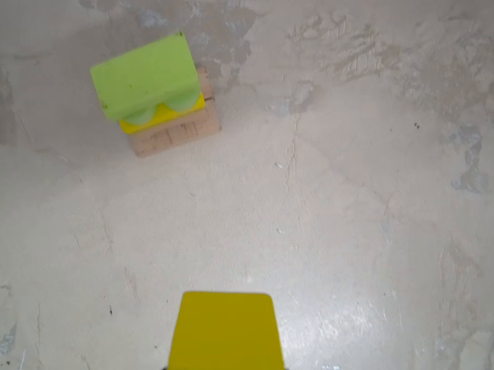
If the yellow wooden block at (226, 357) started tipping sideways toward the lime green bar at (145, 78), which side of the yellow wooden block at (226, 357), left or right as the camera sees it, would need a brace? left
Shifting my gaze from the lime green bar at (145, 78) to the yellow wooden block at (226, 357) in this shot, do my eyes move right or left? right
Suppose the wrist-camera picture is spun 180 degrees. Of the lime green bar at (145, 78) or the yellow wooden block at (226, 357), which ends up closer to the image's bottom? the lime green bar
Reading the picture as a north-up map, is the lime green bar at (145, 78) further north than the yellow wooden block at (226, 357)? yes
